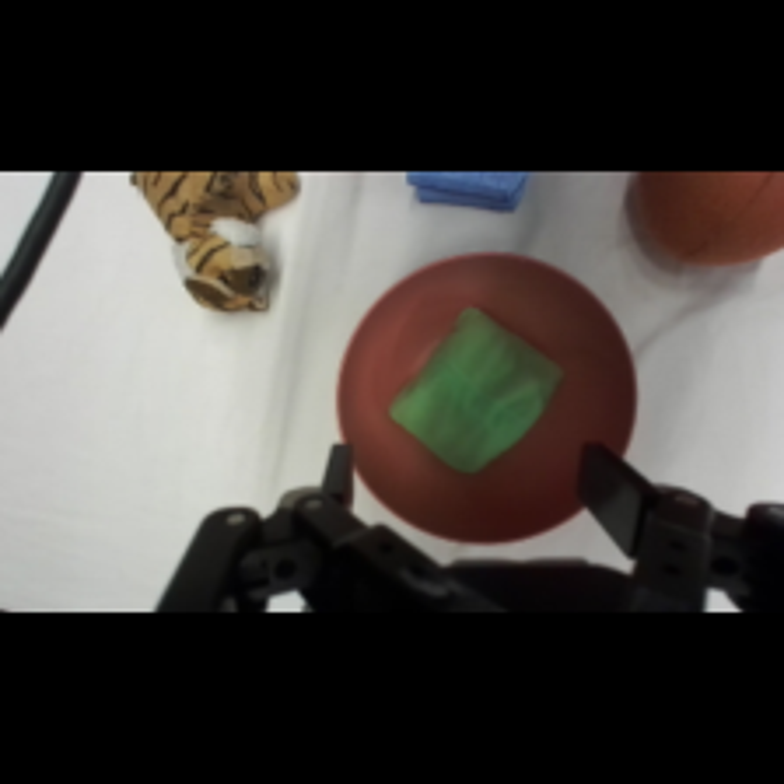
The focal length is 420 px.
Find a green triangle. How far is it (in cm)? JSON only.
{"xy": [477, 390], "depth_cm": 29.4}
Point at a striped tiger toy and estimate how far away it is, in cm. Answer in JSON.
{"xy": [215, 232], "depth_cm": 27.1}
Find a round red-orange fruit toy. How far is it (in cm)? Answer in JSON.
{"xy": [708, 215], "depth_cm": 23.0}
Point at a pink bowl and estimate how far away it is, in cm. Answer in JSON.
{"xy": [383, 358], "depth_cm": 29.1}
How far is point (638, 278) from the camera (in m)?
0.292
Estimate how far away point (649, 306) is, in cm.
29.3
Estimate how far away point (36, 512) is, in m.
0.367
